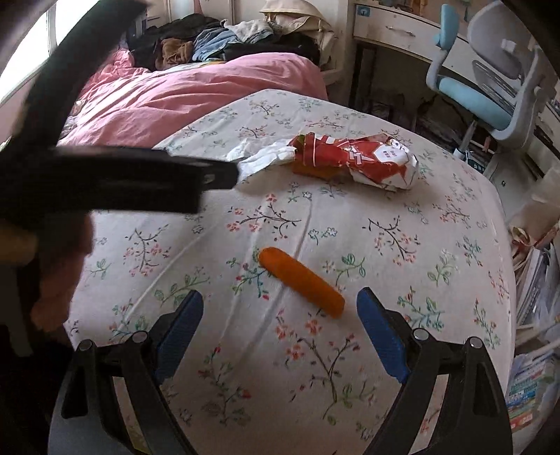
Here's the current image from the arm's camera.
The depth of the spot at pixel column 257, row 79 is 37.7 cm.
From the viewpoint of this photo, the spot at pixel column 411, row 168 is 18.3 cm away.
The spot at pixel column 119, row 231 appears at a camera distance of 16.7 cm.
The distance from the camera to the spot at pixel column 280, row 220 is 17.9 cm.
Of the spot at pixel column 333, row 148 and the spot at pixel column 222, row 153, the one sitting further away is the spot at pixel column 222, row 153.
